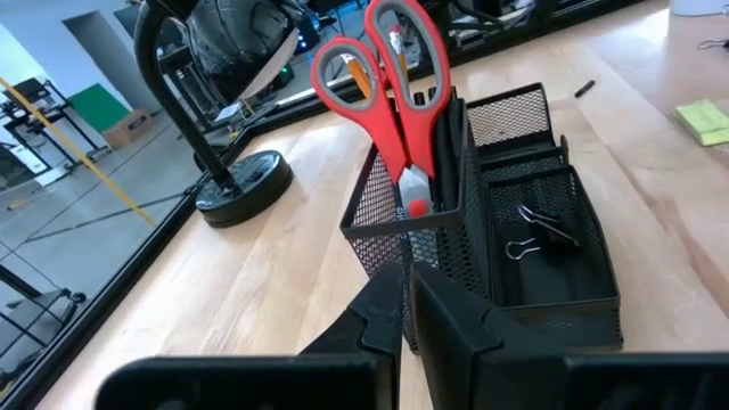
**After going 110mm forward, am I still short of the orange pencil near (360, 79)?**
yes

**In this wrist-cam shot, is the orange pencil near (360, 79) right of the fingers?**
no

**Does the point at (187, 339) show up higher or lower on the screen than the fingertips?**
lower

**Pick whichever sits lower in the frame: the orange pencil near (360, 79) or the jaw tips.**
the jaw tips

